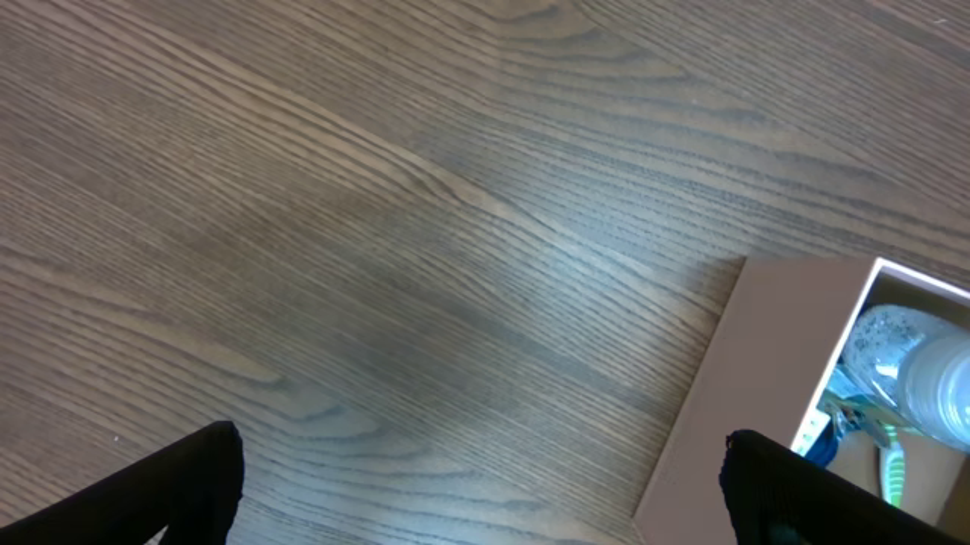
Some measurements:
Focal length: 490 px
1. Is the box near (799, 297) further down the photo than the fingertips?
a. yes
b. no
b
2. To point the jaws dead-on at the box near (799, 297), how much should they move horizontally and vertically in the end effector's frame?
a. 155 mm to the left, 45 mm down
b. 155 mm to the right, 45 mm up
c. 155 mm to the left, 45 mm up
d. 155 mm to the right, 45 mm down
d
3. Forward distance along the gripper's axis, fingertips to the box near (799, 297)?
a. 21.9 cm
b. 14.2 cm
b
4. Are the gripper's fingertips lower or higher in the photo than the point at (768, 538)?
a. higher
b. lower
a
